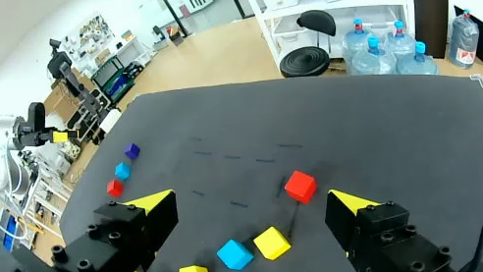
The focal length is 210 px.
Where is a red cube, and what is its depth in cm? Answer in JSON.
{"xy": [301, 186], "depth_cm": 25.4}
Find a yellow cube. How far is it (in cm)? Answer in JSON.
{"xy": [270, 243], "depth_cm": 21.6}
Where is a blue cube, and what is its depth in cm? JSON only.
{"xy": [234, 254], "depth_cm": 22.0}
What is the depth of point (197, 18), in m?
3.45
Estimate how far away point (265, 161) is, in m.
0.34
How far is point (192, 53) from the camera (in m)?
2.99
